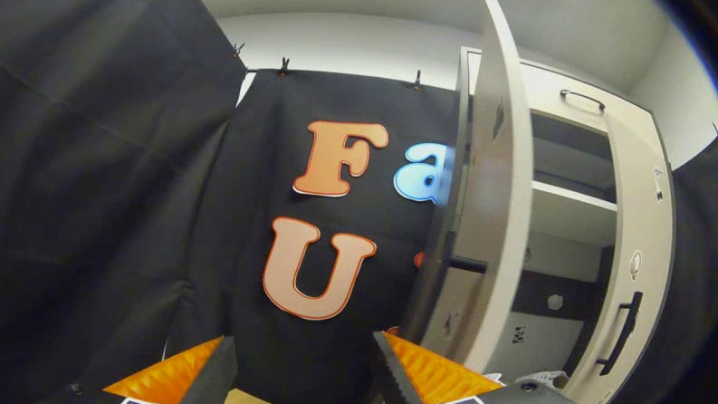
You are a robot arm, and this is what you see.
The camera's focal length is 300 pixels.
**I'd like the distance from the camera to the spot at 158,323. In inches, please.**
24.9

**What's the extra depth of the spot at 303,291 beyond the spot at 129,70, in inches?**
12.9

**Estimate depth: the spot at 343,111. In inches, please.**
38.2

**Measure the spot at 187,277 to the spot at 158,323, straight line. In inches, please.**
7.7

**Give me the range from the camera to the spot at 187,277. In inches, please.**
29.4

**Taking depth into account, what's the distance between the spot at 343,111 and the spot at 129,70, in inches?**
27.6

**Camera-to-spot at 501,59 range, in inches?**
9.3

